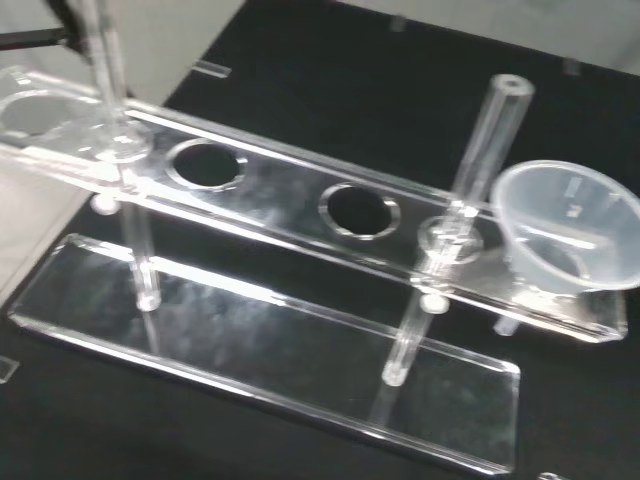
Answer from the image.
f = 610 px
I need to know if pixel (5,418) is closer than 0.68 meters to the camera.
yep
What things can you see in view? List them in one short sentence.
I can see a clear rack with round holes and upright posts, a translucent funnel, and a black surface beneath them.
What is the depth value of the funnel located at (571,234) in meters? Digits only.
0.362
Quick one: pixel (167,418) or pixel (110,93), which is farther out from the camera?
pixel (167,418)
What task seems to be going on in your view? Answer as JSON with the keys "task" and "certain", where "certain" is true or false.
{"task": "placing a funnel in or removing it from a clear rack", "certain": false}
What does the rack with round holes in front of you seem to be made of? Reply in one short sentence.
It seems to be made of clear plastic, such as acrylic.
